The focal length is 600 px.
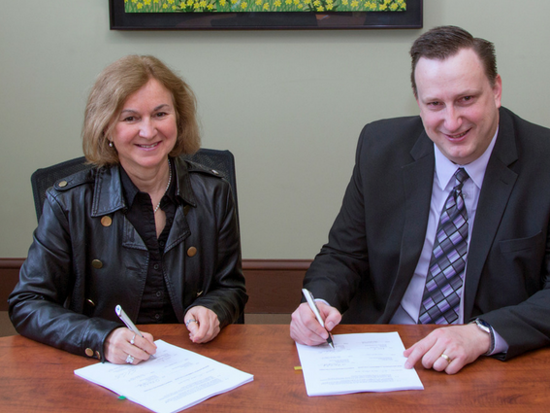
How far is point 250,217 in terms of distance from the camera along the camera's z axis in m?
3.41

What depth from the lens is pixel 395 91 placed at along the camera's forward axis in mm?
3178

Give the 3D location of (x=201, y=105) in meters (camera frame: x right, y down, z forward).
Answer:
(-0.39, -0.54, 3.25)

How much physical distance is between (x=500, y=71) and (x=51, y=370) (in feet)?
8.87

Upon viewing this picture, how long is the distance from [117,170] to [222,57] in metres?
1.59

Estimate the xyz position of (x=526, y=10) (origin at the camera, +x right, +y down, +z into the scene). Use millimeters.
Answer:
(1298, -1013, 3050)

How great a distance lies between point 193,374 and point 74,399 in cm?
23

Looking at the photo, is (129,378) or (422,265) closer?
(129,378)

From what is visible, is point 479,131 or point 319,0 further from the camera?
point 319,0

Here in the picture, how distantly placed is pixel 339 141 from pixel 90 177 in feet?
5.79

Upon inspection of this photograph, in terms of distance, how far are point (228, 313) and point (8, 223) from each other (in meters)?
2.30

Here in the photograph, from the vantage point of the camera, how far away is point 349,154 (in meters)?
3.28

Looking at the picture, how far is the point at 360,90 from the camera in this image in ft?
10.5

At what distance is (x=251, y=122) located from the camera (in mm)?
3278

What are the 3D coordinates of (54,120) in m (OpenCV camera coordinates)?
(-1.19, -0.47, 3.34)

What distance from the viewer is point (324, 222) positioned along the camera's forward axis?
11.1ft

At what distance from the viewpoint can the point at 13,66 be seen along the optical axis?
3.29 metres

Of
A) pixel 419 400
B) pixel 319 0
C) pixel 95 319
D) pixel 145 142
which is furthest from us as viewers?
pixel 319 0

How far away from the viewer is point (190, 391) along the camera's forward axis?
3.86 feet

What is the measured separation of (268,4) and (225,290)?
1.79m

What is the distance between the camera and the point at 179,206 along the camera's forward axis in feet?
5.85

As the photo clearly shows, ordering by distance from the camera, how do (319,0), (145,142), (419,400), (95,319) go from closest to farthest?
1. (419,400)
2. (95,319)
3. (145,142)
4. (319,0)

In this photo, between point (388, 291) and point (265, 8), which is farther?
point (265, 8)
